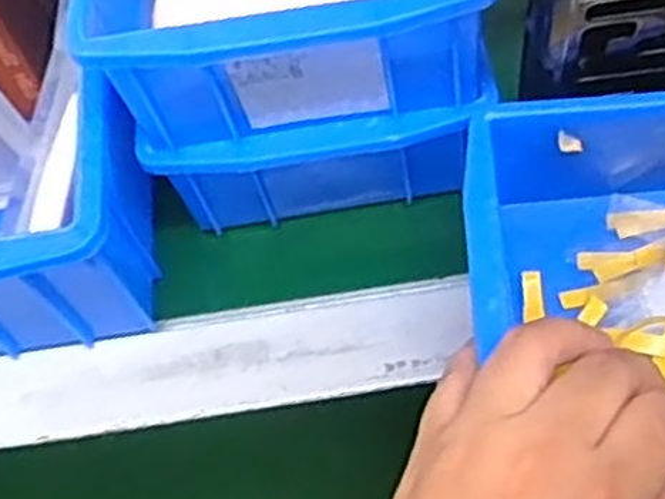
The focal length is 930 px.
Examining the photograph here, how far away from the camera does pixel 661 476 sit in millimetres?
240

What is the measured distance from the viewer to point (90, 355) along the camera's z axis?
0.375 meters

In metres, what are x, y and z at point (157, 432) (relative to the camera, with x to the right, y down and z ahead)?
(-0.063, 0.068, 0.356)

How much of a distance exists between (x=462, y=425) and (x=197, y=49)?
0.450 ft

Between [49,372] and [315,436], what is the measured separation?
107 mm

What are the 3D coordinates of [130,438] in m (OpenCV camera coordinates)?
(-0.073, 0.070, 0.356)

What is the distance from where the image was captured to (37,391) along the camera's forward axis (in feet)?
1.218

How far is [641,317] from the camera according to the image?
0.334 m

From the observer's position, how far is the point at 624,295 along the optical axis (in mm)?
340

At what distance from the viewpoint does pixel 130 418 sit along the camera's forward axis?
0.360 metres

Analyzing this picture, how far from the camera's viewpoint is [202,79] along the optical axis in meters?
0.309

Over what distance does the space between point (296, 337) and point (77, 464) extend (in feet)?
0.296

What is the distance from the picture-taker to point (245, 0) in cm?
33.3

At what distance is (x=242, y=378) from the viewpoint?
1.187 feet

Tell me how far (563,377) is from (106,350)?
0.192m

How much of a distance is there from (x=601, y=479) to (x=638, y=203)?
0.158m

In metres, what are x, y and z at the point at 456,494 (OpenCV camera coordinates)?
(0.033, 0.065, 0.246)
